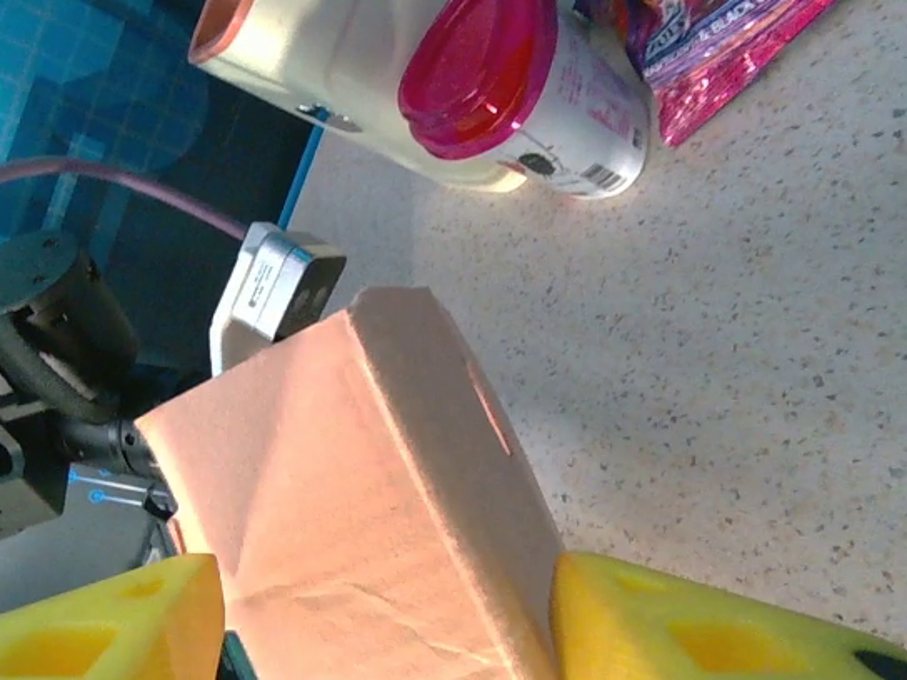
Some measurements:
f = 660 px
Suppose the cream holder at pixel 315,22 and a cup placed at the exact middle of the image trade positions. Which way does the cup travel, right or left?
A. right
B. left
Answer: B.
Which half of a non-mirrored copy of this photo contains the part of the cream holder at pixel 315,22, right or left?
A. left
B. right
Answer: A.
